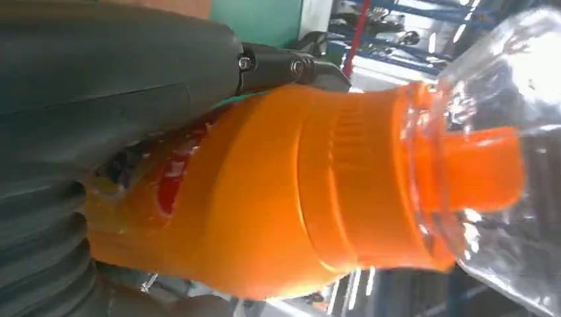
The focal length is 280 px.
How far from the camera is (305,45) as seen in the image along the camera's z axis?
952 mm
